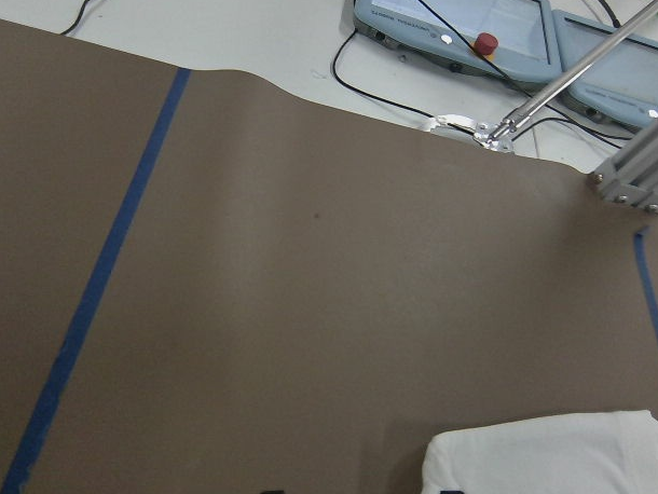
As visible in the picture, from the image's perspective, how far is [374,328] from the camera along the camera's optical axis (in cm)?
31.7

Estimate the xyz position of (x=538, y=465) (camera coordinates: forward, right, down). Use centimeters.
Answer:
(29.6, 12.4, 12.9)

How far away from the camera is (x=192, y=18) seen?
0.597 meters

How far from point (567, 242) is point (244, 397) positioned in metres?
0.286

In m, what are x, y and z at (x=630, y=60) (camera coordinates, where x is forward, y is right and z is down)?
(0.759, 0.457, -0.282)

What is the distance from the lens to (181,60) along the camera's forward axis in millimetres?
555

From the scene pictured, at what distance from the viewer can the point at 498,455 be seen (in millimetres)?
293

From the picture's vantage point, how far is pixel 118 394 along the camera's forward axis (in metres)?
0.257

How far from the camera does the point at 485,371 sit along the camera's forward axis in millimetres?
322

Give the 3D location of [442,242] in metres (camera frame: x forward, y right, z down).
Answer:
(0.371, 0.084, -0.004)

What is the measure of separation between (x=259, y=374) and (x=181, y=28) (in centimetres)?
46.3

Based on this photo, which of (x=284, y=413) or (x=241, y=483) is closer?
(x=241, y=483)

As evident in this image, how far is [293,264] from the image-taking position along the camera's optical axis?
12.87 inches

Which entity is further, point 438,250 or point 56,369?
point 438,250

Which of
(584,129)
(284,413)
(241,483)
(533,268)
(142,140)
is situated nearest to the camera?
(241,483)

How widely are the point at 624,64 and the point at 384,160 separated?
0.566 meters

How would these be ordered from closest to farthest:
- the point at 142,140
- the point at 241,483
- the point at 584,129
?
the point at 241,483
the point at 142,140
the point at 584,129

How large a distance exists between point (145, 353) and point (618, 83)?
2.413 ft

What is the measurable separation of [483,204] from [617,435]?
186 mm

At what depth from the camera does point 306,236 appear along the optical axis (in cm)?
34.2

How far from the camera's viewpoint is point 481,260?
0.371m

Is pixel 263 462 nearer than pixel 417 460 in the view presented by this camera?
Yes

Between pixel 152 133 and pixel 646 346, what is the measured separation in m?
0.390
